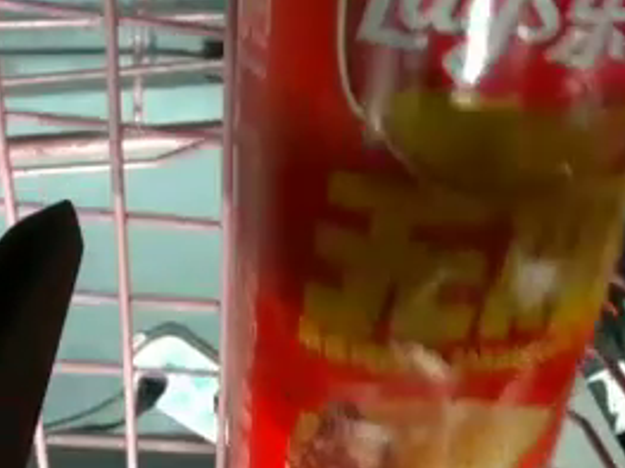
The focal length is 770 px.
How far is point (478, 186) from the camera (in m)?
0.10
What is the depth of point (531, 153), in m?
0.10
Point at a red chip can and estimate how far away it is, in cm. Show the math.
Location: (436, 302)
Opposite edges: (245, 227), (617, 257)
Apparent span = sqrt((617 - 245)^2 + (257 - 227)^2) = 373 px
True span ≈ 5.9 cm
Depth = focal length * true span / apparent span = 770 * 5.9 / 373 = 12.2 cm
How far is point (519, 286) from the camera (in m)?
0.11
